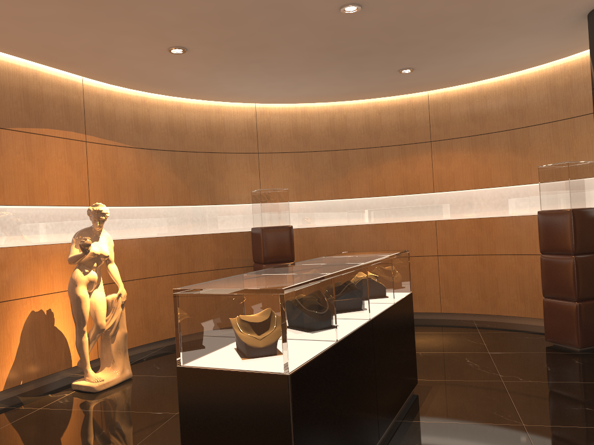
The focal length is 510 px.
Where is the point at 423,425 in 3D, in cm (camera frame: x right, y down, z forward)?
(92, 146, 372)

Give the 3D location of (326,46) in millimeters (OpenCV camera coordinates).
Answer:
(301, -1806, 5277)

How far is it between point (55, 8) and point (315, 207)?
4.58m

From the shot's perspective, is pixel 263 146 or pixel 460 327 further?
pixel 263 146

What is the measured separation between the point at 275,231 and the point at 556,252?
3.32m

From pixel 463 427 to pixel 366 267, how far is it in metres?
1.39

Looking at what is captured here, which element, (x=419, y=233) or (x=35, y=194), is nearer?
(x=35, y=194)

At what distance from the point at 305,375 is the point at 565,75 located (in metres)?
5.63

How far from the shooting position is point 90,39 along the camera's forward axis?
4.72 meters

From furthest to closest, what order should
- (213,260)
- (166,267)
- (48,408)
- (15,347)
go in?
(213,260)
(166,267)
(15,347)
(48,408)

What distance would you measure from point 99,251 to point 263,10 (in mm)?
2791

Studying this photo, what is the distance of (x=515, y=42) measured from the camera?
5496 mm

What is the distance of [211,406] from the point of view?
2.40 m

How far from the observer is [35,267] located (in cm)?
523

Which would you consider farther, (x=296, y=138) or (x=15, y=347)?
(x=296, y=138)

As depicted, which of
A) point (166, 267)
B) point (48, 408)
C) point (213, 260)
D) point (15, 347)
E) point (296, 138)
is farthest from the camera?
point (296, 138)

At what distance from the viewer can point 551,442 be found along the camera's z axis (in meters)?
3.31

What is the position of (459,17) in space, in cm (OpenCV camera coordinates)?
(149, -188, 471)

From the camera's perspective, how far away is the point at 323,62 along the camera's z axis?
5.78 metres

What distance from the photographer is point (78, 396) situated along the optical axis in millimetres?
4876

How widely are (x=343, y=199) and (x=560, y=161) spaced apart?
2.96 meters

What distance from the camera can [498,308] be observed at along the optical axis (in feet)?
23.1

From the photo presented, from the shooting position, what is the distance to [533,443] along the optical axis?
131 inches
